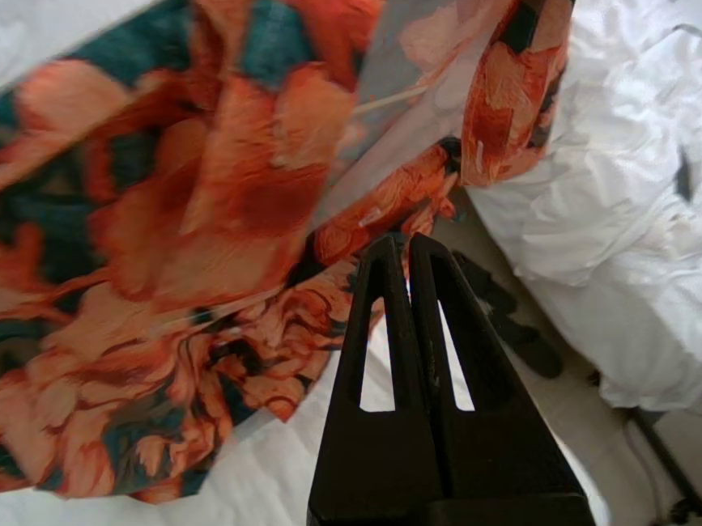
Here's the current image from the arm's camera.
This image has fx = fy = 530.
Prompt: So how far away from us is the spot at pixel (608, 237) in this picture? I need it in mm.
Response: 1124 millimetres

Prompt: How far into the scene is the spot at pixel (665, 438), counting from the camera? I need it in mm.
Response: 1564 millimetres

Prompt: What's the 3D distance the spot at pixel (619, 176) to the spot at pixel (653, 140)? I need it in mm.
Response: 107 millimetres

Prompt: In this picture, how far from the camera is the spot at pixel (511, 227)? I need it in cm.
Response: 129.0 centimetres

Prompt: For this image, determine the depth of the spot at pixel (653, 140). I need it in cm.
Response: 110.9 centimetres

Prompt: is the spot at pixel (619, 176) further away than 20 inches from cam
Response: yep

